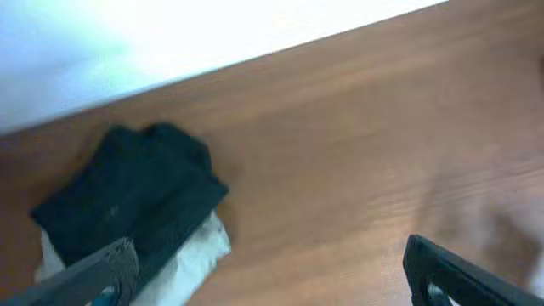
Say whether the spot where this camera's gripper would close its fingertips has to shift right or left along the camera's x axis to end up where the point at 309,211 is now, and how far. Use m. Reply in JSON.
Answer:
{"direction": "right", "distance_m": 0.066}

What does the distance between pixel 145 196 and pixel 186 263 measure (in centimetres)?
13.1

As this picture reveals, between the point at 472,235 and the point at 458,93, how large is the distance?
27.2 centimetres

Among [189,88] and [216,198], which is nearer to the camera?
[216,198]

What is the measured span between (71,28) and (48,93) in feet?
0.62

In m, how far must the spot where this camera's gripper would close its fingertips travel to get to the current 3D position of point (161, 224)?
0.41

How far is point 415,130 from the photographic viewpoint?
528 mm

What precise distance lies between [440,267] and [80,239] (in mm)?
525

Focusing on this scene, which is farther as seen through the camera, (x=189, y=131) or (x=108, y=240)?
(x=189, y=131)

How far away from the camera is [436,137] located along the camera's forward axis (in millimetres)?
519

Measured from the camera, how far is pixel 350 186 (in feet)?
1.66

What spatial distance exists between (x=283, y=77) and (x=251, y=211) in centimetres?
28.9

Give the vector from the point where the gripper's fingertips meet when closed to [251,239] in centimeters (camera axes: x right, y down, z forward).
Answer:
(-4.0, 11.9, 39.6)

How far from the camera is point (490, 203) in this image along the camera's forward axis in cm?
47.2

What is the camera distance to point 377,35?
607 millimetres

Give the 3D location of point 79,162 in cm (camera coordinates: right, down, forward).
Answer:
(-41.0, 1.9, 57.6)

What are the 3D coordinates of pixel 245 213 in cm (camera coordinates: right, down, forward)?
(-5.3, 11.0, 50.7)

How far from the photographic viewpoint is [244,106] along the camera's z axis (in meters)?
0.58

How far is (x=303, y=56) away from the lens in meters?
0.61

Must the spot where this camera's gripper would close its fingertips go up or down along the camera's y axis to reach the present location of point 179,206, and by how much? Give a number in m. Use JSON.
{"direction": "down", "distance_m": 0.055}

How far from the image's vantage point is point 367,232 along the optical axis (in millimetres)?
476

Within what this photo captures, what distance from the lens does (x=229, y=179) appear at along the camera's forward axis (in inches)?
20.94

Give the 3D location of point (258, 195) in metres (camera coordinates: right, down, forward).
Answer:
(-0.028, 0.079, 0.516)

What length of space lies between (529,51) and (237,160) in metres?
0.64

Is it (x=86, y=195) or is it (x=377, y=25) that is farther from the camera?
(x=377, y=25)
